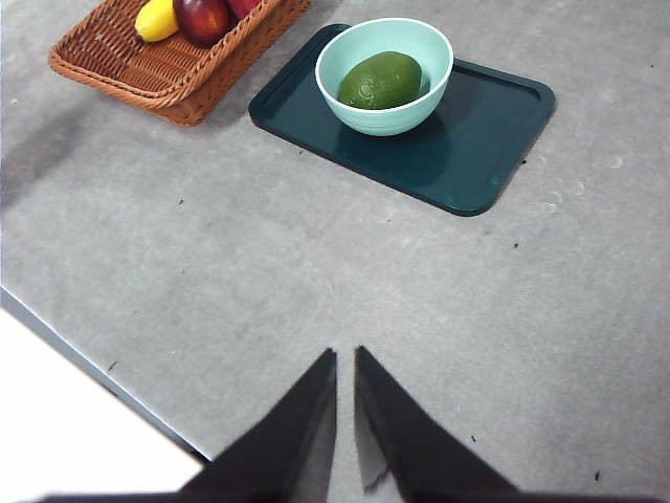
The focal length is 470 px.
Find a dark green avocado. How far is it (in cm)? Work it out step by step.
Position in the image: (382, 80)
Endpoints: (343, 80), (420, 80)
Apparent size = 420 - 343 = 77 px
Physical size ≈ 6.7 cm
Distance from the camera = focal length · physical size / apparent size = 470 · 6.7 / 77 = 40.9 cm
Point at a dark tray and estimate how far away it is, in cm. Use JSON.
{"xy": [471, 147], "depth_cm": 42.3}
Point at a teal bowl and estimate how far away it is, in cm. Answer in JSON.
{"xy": [428, 102], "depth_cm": 39.3}
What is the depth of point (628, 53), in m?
0.456
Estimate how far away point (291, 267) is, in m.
0.390
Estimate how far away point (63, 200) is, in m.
0.465
